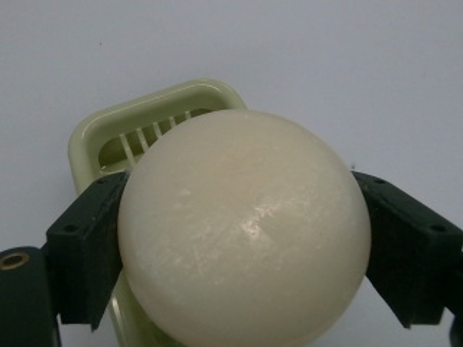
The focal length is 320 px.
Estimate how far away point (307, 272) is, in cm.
6.6
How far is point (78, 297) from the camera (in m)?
0.068
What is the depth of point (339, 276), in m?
0.069
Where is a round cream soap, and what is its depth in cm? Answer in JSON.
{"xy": [243, 227], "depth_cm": 6.8}
